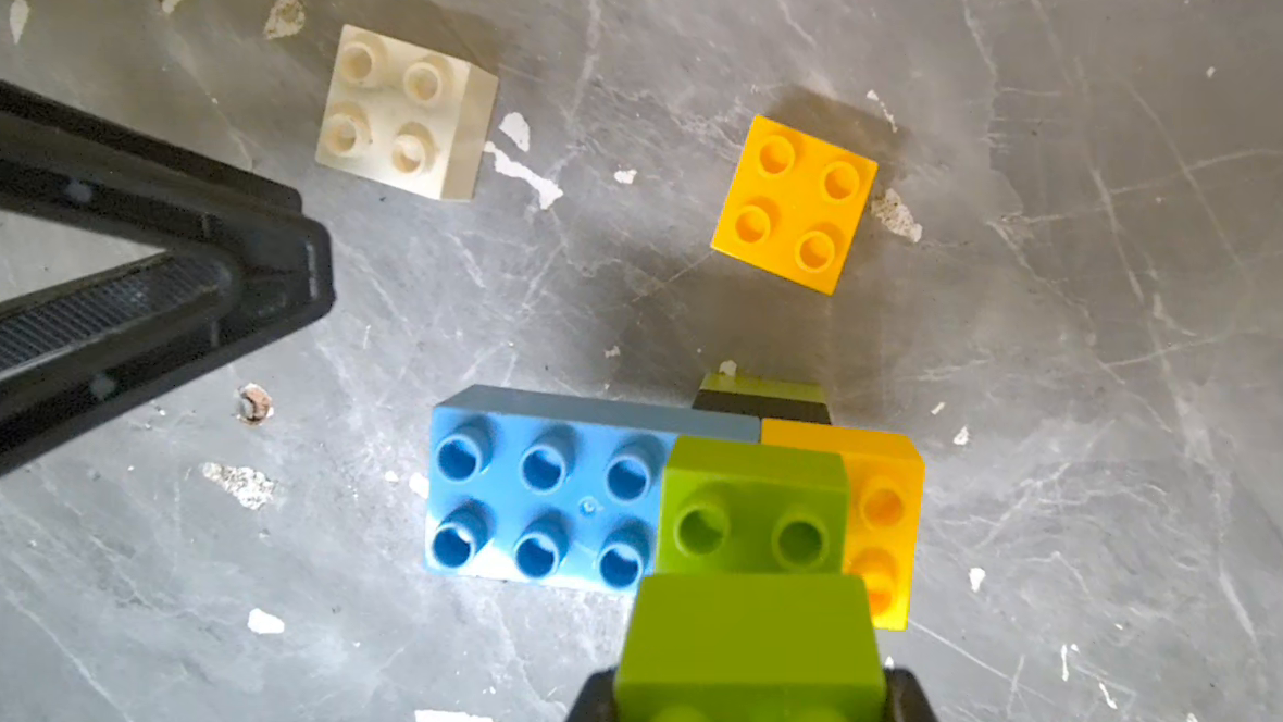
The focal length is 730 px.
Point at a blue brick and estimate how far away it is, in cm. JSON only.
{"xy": [544, 464], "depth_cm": 14.2}
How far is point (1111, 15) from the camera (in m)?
0.188
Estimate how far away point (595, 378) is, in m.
0.199
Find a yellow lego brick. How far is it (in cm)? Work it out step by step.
Location: (797, 193)
Edges: (733, 181), (856, 230)
Size in pixels = √((856 − 733)² + (230 − 181)²) = 132 px
Real size ≈ 3.1 cm
Distance from the camera = focal length × real size / size in pixels = 730 × 3.1 / 132 = 17.1 cm
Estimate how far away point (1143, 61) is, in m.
0.189
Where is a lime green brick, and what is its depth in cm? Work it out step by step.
Location: (754, 500)
Edges: (661, 502), (845, 521)
Size in pixels = √((845 − 661)² + (521 − 502)²) = 185 px
Real size ≈ 3.0 cm
Distance from the camera = focal length × real size / size in pixels = 730 × 3.0 / 185 = 11.8 cm
